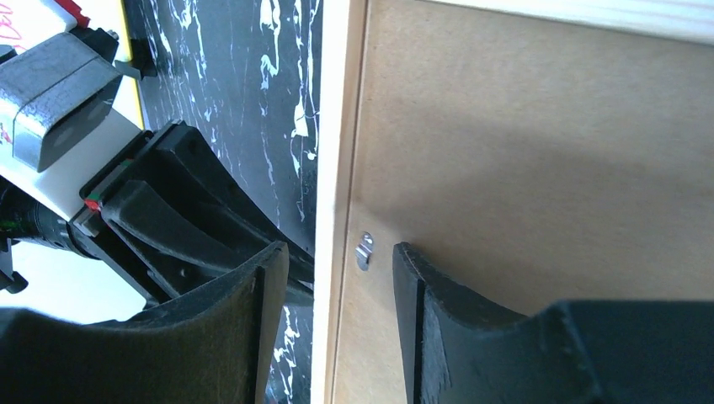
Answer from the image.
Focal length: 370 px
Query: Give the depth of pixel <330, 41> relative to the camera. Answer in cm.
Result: approximately 13.5 centimeters
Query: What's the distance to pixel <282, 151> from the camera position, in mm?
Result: approximately 231 millimeters
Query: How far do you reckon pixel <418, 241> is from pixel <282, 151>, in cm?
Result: approximately 12.4 centimeters
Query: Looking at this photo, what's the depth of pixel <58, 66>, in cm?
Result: approximately 13.0 centimeters
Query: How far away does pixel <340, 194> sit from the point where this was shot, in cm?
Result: approximately 16.5 centimeters
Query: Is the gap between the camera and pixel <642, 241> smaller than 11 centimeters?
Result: yep
